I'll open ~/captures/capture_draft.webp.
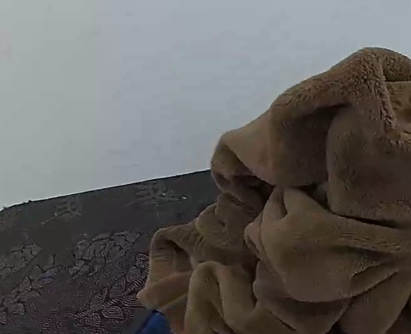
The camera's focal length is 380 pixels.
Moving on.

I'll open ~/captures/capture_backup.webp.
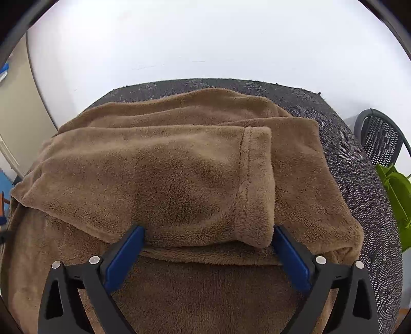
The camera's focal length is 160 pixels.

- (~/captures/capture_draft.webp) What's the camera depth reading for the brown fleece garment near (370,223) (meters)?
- 0.197 m or so.
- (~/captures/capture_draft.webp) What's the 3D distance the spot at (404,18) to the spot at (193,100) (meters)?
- That's roughly 0.373 m.
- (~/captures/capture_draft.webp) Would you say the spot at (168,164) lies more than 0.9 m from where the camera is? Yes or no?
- No
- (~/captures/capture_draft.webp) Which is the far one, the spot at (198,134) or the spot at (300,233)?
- Probably the spot at (198,134).
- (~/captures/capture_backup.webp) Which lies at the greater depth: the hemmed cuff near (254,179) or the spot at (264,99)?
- I think the spot at (264,99).
